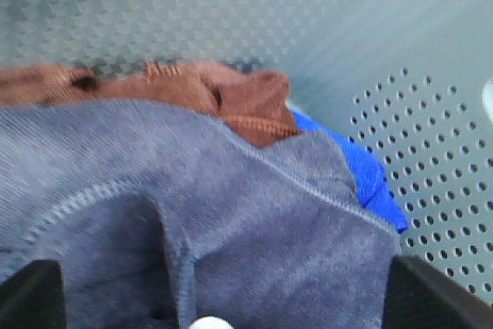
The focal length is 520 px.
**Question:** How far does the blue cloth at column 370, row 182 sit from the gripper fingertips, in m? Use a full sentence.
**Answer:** The blue cloth at column 370, row 182 is located 0.219 meters from the end effector's fingertips.

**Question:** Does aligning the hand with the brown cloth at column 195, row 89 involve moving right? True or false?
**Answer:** False

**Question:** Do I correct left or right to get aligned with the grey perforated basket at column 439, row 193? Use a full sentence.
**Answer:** The grey perforated basket at column 439, row 193 lies to the gripper's right.

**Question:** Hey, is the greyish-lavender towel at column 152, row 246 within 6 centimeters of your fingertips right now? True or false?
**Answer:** False

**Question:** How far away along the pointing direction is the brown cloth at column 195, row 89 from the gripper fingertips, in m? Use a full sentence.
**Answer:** The forward offset of the brown cloth at column 195, row 89 from the gripper's fingertips along the gripper's pointing direction is 0.158 meters.

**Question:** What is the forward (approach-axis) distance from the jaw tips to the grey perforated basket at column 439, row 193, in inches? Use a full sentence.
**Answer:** Along the tool axis, the grey perforated basket at column 439, row 193 sits beyond the tool tip by 6.5 inches.

